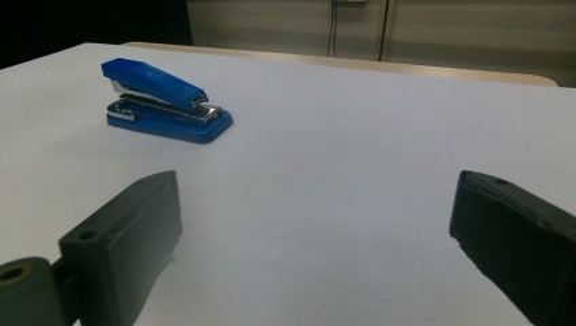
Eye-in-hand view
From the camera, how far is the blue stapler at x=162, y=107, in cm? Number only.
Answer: 28
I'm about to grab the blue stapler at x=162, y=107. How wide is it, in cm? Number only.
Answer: 6
